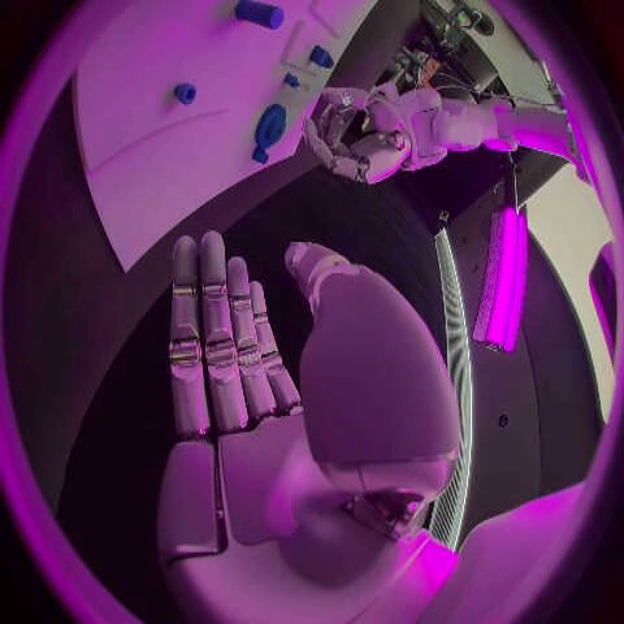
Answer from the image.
Can you measure the spot at [277, 124] to the spot at [251, 160]?
(1) 107 mm
(2) 64 mm
(2) 64 mm
what is distance of the spot at [185, 160] to the camera
(1) 71 mm
(2) 22 mm
(3) 39 mm
(4) 129 mm
(4) 129 mm
Tell me how far into the scene the spot at [290, 128] sits, measured from the camera.
(1) 510 mm
(2) 70 mm
(3) 135 mm
(4) 263 mm
(4) 263 mm
Based on this photo, what's the distance between the spot at [290, 128] and the spot at [295, 122]?
(1) 31 mm
(2) 16 mm
(2) 16 mm
depth of the spot at [289, 117]
(1) 500 mm
(2) 2304 mm
(3) 233 mm
(4) 1073 mm
(3) 233 mm
